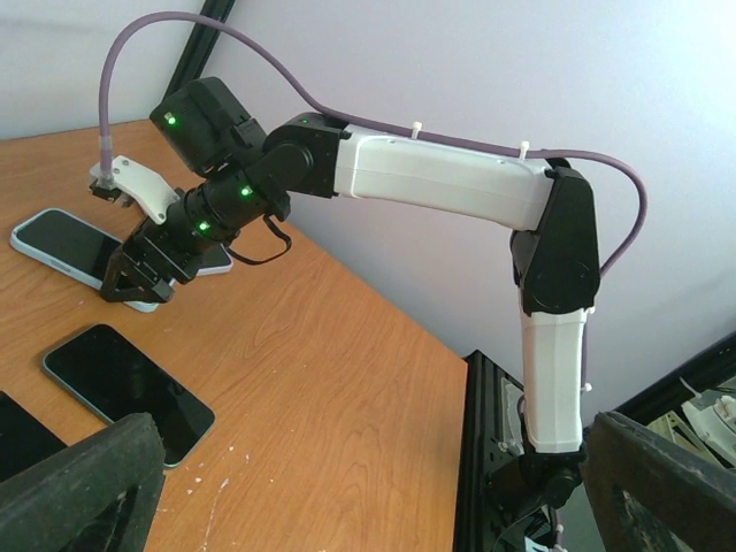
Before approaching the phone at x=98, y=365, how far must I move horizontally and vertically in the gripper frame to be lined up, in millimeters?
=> left: 243mm; down: 167mm
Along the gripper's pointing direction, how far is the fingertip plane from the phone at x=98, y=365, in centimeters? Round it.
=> 26cm
